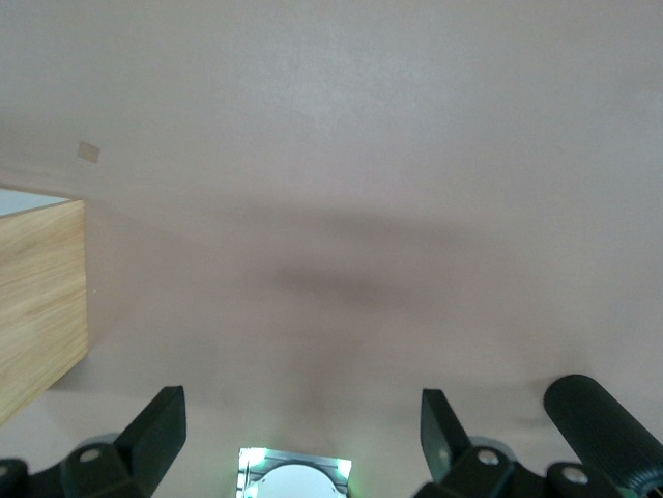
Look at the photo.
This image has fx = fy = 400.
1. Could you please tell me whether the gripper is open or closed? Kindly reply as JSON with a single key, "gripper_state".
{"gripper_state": "open"}
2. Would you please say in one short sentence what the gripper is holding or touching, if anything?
The gripper doesn't appear to be holding or touching anything.
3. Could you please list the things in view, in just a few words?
Black gripper fingers, wooden box-like object, black cylinder, lit device, pale surface
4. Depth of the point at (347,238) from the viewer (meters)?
0.585 meters
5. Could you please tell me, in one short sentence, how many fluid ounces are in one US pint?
There are 16 US fluid ounces in one US pint.
